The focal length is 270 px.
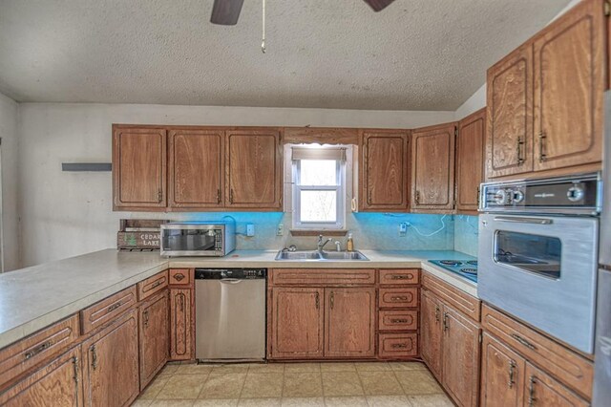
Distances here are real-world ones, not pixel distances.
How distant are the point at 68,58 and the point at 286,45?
6.04 ft

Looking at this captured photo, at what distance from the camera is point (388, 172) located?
2689mm

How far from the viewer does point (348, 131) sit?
2.69 metres

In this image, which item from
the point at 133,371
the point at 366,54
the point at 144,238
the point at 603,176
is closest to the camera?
the point at 603,176

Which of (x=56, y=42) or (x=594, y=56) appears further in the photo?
(x=56, y=42)

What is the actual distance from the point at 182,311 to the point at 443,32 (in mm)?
3053

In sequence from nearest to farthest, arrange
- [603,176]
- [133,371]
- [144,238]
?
1. [603,176]
2. [133,371]
3. [144,238]

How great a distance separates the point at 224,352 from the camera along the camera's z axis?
2369mm

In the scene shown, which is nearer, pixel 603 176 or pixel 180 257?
pixel 603 176

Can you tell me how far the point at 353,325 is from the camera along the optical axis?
2.41 metres

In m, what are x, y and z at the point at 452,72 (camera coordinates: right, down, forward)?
(1.30, -1.16, 2.40)

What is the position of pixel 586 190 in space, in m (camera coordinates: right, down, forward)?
(1.06, -0.05, 1.02)

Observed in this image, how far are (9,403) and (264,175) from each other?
2.05 meters

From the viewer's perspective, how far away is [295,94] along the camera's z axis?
2.72 metres

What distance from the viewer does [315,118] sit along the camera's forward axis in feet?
9.82

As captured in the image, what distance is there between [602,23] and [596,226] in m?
0.74

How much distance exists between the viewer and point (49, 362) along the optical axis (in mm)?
1240

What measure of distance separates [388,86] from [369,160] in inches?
28.3

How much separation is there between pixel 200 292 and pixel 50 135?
2393 mm

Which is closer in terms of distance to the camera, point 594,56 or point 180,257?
point 594,56

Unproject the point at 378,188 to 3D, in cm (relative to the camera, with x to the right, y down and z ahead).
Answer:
(73, -15, 270)

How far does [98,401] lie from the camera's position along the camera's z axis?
60.9 inches

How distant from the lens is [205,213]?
2947 mm
